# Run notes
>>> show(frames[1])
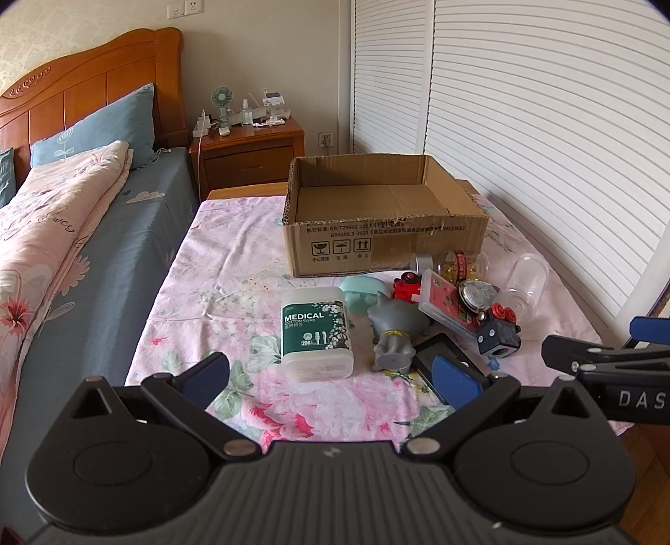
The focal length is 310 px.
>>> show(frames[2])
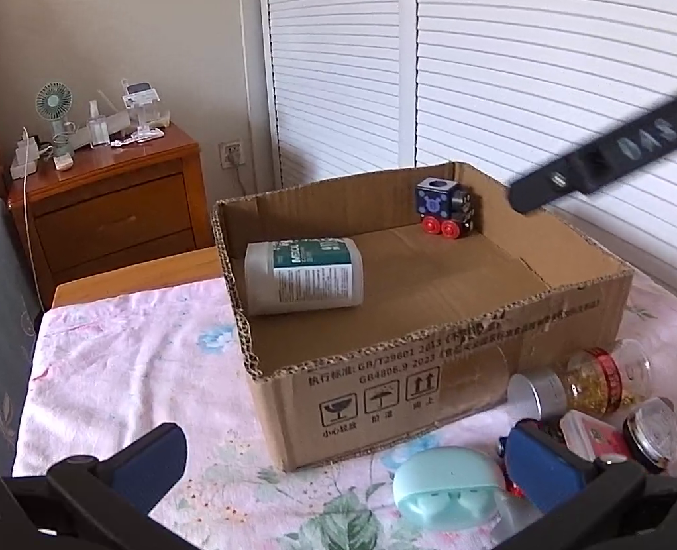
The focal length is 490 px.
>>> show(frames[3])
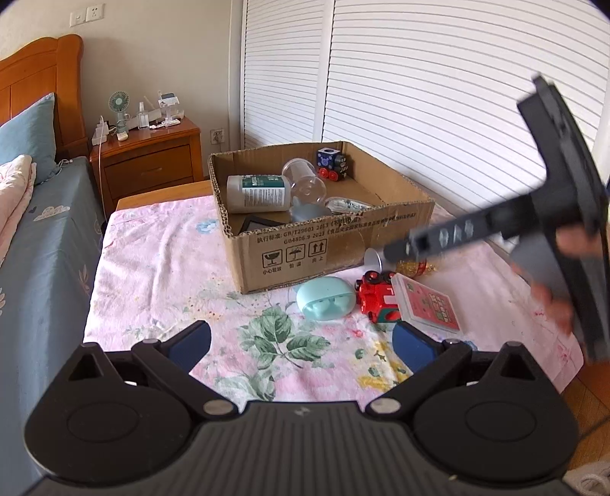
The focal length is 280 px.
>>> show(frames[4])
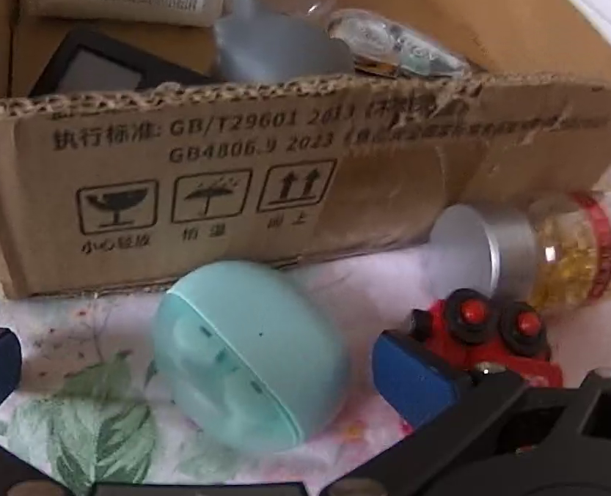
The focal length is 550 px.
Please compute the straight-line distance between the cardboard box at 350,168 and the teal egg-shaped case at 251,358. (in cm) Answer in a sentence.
In the real scene, the cardboard box at 350,168 and the teal egg-shaped case at 251,358 are separated by 5.9 cm, point to point.
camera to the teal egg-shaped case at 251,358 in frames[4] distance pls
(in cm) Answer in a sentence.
The scene depth at the teal egg-shaped case at 251,358 in frames[4] is 13.4 cm.
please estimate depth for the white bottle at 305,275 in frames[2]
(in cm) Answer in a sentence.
The white bottle at 305,275 in frames[2] appears at a camera distance of 34.5 cm.
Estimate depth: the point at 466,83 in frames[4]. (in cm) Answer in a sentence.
From where the picture was taken, the point at 466,83 in frames[4] is about 14.2 cm away.
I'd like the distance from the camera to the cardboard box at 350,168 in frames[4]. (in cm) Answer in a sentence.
The camera is separated from the cardboard box at 350,168 in frames[4] by 15.2 cm.
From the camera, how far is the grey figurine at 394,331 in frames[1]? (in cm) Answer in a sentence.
The range from the camera to the grey figurine at 394,331 in frames[1] is 27.7 cm.
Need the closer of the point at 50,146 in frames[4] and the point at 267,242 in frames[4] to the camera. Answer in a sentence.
From the camera's viewpoint, the closer of the point at 50,146 in frames[4] and the point at 267,242 in frames[4] is the point at 50,146 in frames[4].
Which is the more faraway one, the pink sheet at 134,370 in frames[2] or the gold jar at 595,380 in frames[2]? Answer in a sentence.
Of the pink sheet at 134,370 in frames[2] and the gold jar at 595,380 in frames[2], the camera is farther from the pink sheet.
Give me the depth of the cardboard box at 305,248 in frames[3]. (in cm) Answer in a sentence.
In camera coordinates, the cardboard box at 305,248 in frames[3] has a depth of 28.7 cm.
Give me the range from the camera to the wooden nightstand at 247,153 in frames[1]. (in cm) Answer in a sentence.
The range from the camera to the wooden nightstand at 247,153 in frames[1] is 117.0 cm.
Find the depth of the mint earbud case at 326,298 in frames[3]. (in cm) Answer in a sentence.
In camera coordinates, the mint earbud case at 326,298 in frames[3] has a depth of 27.4 cm.
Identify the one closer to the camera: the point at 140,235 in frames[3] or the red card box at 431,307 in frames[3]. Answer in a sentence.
In the comparison between the point at 140,235 in frames[3] and the red card box at 431,307 in frames[3], the closer to the camera is the red card box at 431,307 in frames[3].
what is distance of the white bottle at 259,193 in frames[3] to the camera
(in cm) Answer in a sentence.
Judging by eye, the white bottle at 259,193 in frames[3] is 35.5 cm from the camera.
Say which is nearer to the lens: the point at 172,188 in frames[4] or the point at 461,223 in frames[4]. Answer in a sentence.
In the comparison between the point at 172,188 in frames[4] and the point at 461,223 in frames[4], the closer to the camera is the point at 172,188 in frames[4].
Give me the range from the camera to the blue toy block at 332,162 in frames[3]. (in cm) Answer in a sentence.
Relative to the camera, the blue toy block at 332,162 in frames[3] sits at a depth of 47.0 cm.
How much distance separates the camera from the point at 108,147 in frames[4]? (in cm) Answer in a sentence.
The scene depth at the point at 108,147 in frames[4] is 11.2 cm.
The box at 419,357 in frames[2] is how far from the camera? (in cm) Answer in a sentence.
Seen from the camera, the box at 419,357 in frames[2] lies at a depth of 25.2 cm.
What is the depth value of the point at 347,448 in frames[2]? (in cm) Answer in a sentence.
From where the picture was taken, the point at 347,448 in frames[2] is about 26.9 cm away.
